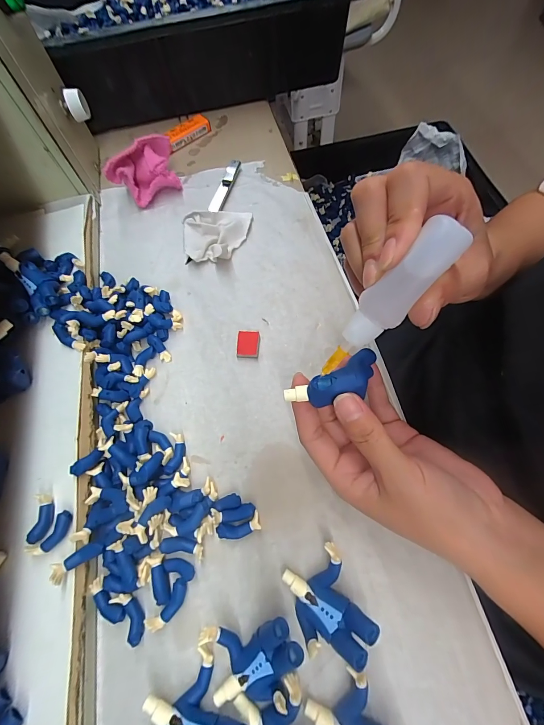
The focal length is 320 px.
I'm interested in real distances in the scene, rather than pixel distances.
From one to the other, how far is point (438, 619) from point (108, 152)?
546mm

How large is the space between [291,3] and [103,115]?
0.782 ft

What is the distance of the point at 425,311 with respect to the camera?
14.2 centimetres

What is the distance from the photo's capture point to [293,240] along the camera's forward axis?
0.315 m

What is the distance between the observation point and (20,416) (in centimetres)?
24.1

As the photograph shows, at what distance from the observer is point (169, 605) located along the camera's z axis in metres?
0.198

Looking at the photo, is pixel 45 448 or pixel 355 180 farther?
pixel 355 180

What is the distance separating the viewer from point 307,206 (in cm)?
33.1

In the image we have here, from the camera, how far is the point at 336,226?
2.056 ft

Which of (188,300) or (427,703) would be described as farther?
(188,300)

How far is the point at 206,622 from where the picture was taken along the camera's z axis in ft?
0.647

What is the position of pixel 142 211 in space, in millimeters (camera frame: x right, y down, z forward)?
(-139, -163, 345)

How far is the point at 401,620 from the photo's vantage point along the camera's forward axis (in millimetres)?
191

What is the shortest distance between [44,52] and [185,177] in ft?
0.510

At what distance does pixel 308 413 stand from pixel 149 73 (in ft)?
1.373

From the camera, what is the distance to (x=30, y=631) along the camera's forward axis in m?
0.187

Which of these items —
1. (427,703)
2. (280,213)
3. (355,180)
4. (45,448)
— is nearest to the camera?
(427,703)

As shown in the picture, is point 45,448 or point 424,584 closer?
point 424,584

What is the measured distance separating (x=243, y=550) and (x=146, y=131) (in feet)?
1.586

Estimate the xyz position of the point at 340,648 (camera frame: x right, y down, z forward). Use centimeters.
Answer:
(3.7, 15.3, 17.2)

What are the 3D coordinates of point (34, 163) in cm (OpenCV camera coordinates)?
(-22.1, -18.5, 29.9)

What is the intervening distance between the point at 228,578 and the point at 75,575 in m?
0.094

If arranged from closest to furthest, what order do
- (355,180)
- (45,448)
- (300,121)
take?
(45,448) → (355,180) → (300,121)
